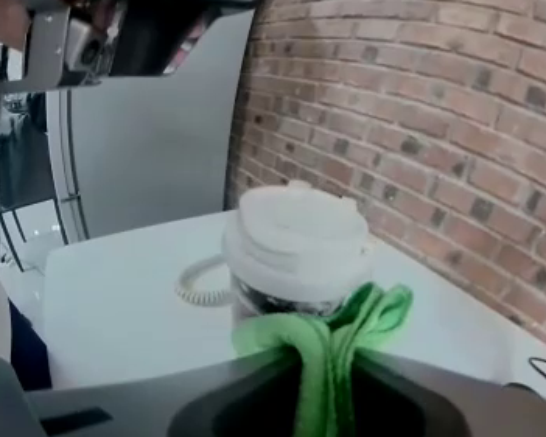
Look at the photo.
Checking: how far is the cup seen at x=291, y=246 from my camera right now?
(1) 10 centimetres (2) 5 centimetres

(1) 10 centimetres

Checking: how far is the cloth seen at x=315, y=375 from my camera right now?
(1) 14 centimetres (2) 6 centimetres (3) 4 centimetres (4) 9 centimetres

(4) 9 centimetres

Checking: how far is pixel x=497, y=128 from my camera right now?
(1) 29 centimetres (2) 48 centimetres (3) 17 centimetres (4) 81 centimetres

(1) 29 centimetres

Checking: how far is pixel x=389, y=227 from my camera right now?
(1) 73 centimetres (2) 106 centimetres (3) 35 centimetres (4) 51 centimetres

(4) 51 centimetres

